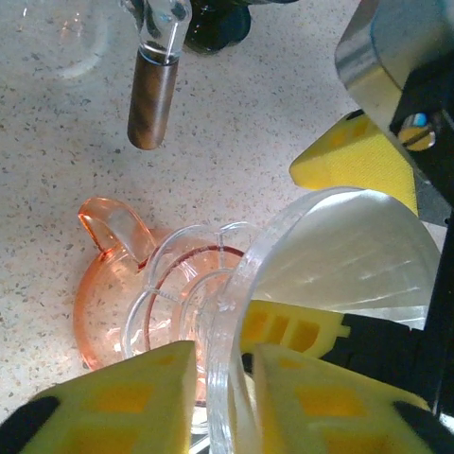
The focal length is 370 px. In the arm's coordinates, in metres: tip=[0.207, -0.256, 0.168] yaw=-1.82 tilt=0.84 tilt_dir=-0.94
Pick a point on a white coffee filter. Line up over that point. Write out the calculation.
White coffee filter: pixel (362, 255)
Going straight down, the gripper lands at: (224, 361)
Offset right in the image ≈ 0.066 m
Offset up in the image ≈ 0.030 m
Image right, in the arm's axes = (cos(yaw), sin(yaw)) = (cos(-1.82), sin(-1.82)) = (-0.247, -0.969)
Image up, in the arm's axes = (-sin(yaw), cos(yaw)) = (0.969, -0.247)
Move = offset right * image right + offset up * image up = 0.066 * (-0.247, -0.969) + 0.030 * (0.969, -0.247) = (0.013, -0.071) m
Target = tip + move = (0.207, -0.256) + (0.013, -0.071) = (0.220, -0.327) m
Length of the move = sqrt(0.013^2 + (-0.071)^2) = 0.072 m
Already lined up (within 0.02 m)? 0.072 >= 0.02, so no
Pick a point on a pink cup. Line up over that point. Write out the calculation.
Pink cup: pixel (96, 312)
Going straight down, the gripper lands at: (224, 361)
Offset right in the image ≈ 0.013 m (measured in the arm's xy plane; from this camera angle, the point appears left of the landing spot)
Offset up in the image ≈ -0.001 m
Image right, in the arm's axes = (cos(yaw), sin(yaw)) = (cos(-1.82), sin(-1.82)) = (-0.247, -0.969)
Image up, in the arm's axes = (-sin(yaw), cos(yaw)) = (0.969, -0.247)
Move = offset right * image right + offset up * image up = 0.013 * (-0.247, -0.969) + (-0.001) * (0.969, -0.247) = (-0.004, -0.012) m
Target = tip + move = (0.207, -0.256) + (-0.004, -0.012) = (0.203, -0.268) m
Length of the move = sqrt((-0.004)^2 + (-0.012)^2) = 0.013 m
Already lined up (within 0.02 m)? 0.013 < 0.02, so yes
